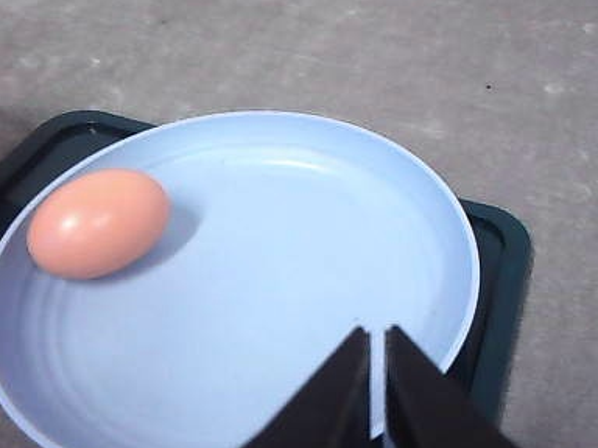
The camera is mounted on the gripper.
[request] Which is nearer in depth, the spot at pixel [326, 142] or the spot at pixel [457, 325]?
[reply] The spot at pixel [457, 325].
[request] How far apart, point to point, are the spot at pixel [295, 192] and the spot at pixel [443, 69]?
[reply] About 16 cm.
[request] Between the spot at pixel [457, 325] and the spot at pixel [84, 285], what's the distance?
[reply] About 16 cm.
[request] Let me know whether the spot at pixel [84, 285] is farther from the camera than 80 cm.
[reply] No.
[request] Please identify which of the spot at pixel [443, 69] and the spot at pixel [583, 311] is nearest the camera.
[reply] The spot at pixel [583, 311].
